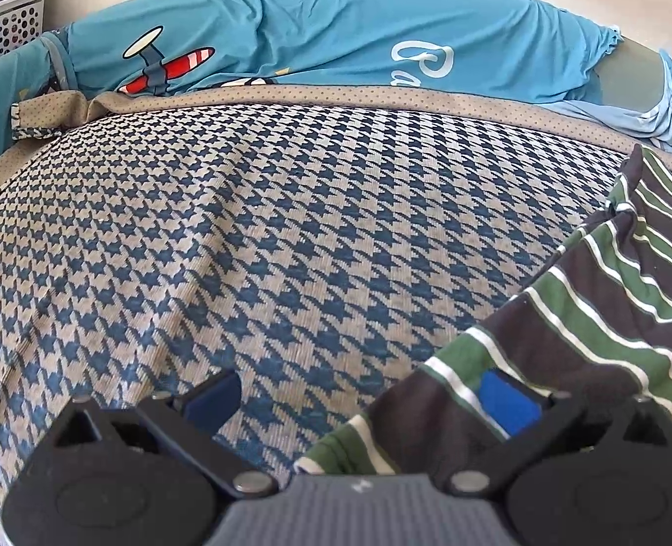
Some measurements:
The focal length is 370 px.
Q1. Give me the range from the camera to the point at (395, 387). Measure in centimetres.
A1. 14.9 cm

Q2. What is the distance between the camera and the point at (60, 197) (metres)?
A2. 0.279 m

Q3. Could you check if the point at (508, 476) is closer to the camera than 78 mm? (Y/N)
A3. Y

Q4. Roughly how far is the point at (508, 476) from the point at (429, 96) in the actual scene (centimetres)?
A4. 42.6 cm

